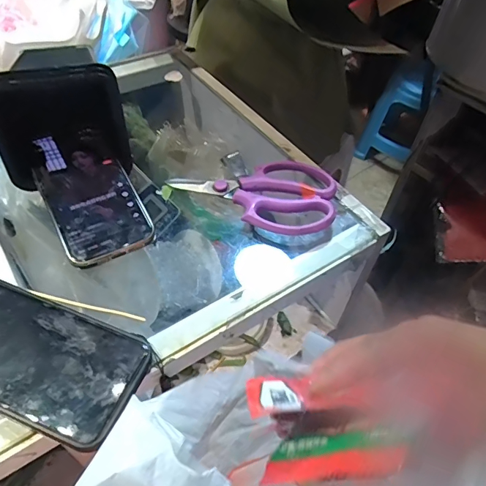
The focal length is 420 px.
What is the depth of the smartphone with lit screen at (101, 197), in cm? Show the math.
Edges: (50, 135), (107, 261)
Real size parallel to the image plane ≈ 12.4 cm
Size in pixels = √((107 − 50)² + (261 − 135)²) = 138 px
Distance from the camera = focal length × real size / size in pixels = 420 × 12.4 / 138 = 37.7 cm
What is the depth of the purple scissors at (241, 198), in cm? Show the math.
Edges: (167, 185), (337, 185)
Real size parallel to the image plane ≈ 16.1 cm
Size in pixels = 337 − 167 = 170 px
Distance from the camera = focal length × real size / size in pixels = 420 × 16.1 / 170 = 39.8 cm
